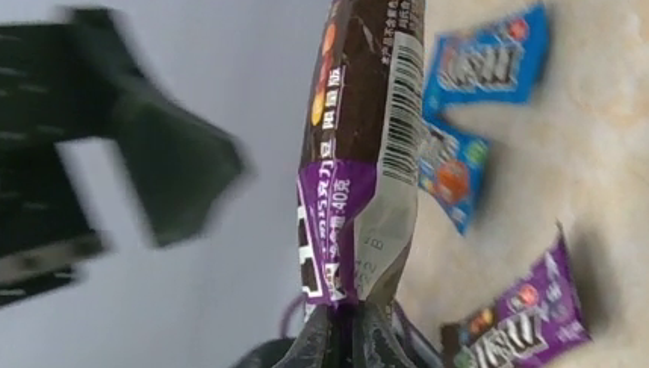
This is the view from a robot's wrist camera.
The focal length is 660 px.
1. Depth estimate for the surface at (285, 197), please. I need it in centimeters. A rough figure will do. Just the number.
69
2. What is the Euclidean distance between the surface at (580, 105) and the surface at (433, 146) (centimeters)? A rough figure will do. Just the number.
13
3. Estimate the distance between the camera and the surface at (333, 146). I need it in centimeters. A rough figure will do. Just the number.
14
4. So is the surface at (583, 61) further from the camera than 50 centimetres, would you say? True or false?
False
